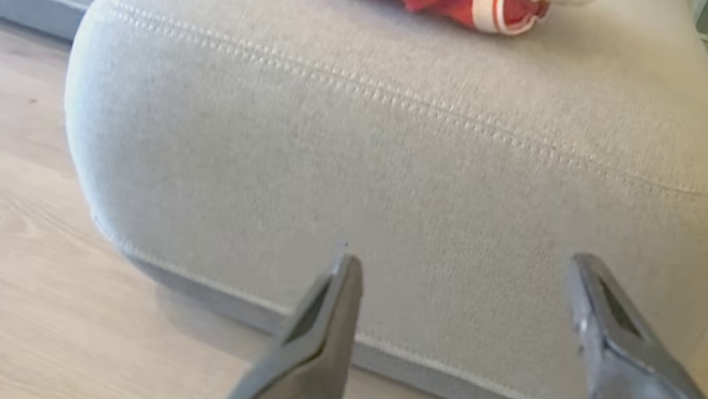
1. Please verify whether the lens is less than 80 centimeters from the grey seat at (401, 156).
yes
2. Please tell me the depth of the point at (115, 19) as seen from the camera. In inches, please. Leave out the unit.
17.2
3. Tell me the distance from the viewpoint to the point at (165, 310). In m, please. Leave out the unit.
0.635
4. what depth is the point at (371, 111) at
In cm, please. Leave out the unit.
37.2
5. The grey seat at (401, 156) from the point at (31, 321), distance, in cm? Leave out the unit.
45.7
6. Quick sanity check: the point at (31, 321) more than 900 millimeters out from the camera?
no
